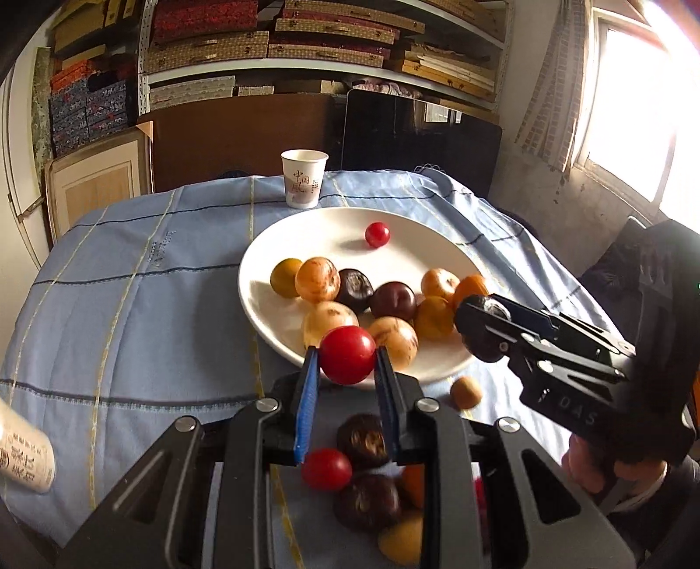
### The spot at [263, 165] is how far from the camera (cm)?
Approximately 107.5 cm.

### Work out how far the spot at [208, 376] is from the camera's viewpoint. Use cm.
Approximately 18.7 cm.

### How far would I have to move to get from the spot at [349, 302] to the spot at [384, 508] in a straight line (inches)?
Approximately 6.5 in.

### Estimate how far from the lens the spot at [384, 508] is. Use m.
Approximately 0.113 m.

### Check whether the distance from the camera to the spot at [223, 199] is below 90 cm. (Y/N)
Y.

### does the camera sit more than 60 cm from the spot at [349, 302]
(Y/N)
N.

